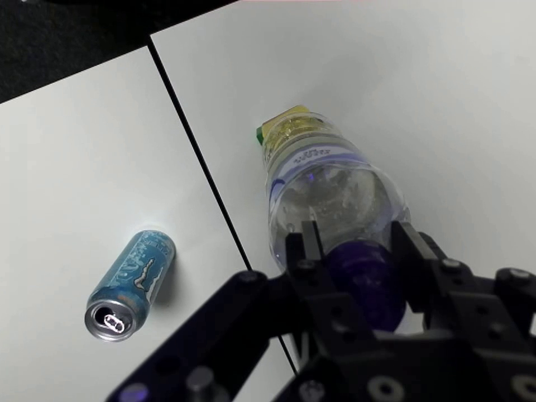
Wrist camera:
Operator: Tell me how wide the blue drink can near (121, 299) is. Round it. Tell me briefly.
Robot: About 6 centimeters.
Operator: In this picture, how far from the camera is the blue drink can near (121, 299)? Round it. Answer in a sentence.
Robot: Its depth is about 40 centimeters.
